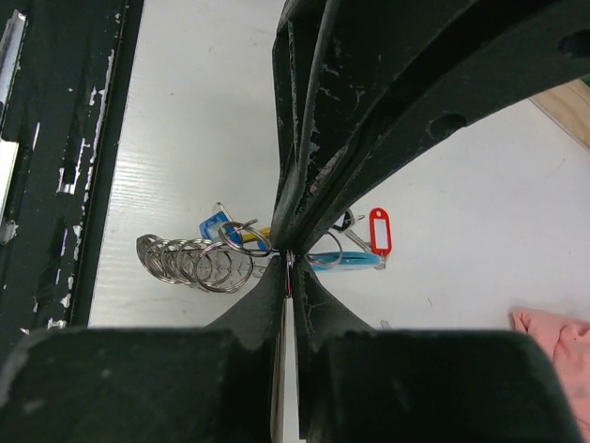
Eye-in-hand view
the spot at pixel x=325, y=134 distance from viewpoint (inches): 3.6
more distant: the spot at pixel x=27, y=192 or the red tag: red tag
